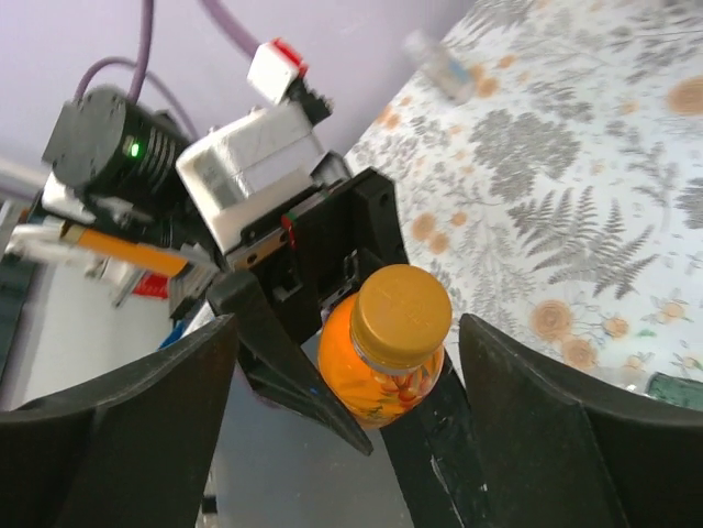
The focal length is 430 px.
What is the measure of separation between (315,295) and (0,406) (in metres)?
2.359

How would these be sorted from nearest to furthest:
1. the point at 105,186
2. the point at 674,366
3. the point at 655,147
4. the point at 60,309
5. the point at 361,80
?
the point at 105,186
the point at 674,366
the point at 655,147
the point at 361,80
the point at 60,309

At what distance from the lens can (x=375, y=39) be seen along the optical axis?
67.4 cm

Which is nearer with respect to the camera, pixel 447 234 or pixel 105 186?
pixel 105 186

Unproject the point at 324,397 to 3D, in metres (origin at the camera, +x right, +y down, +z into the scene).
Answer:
(-0.014, 0.065, 0.218)

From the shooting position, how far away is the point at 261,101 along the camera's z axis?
0.690 metres

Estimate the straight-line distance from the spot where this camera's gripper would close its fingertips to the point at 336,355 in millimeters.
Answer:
63

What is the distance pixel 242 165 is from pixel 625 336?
35.6 centimetres

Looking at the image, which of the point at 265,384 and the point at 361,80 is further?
the point at 361,80

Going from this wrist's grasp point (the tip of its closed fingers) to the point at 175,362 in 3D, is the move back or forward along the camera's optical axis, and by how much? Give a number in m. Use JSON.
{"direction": "back", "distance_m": 0.050}

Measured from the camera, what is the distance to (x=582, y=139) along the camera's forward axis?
0.448 metres

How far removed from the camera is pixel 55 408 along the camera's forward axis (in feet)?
0.227

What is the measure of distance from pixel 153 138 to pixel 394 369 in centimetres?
16.1

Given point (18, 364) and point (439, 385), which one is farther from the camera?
point (18, 364)

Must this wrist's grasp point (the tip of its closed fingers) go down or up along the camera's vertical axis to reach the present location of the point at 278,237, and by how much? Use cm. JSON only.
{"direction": "up", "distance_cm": 3.5}

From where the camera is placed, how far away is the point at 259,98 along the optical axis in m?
0.685

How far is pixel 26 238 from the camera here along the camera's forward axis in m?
1.133

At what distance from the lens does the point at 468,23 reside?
25.17 inches

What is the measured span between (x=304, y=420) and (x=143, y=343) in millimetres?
2396

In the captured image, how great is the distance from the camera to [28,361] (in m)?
2.121

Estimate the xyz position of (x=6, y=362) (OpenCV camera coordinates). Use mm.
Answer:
(-1657, 448, 2043)

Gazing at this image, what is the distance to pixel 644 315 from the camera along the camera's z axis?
359mm

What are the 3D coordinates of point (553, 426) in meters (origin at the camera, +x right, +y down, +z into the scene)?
(0.036, 0.028, 0.077)

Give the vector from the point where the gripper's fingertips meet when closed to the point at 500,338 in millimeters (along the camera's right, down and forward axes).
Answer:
(42, 0, -33)

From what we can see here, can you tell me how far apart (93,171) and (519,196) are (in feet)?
1.373

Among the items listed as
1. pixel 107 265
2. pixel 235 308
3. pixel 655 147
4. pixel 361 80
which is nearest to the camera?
pixel 235 308

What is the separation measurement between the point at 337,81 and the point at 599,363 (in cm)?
56.3
